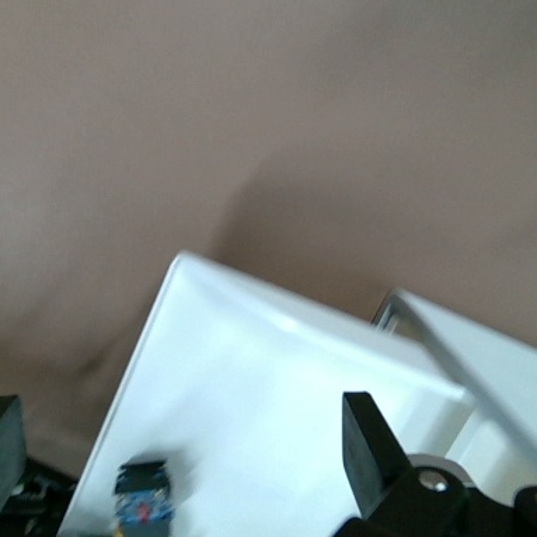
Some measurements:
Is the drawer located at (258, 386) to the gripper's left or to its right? right
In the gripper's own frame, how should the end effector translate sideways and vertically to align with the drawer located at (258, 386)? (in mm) right 41, down 91
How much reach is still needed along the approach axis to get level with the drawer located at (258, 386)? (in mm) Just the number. 204
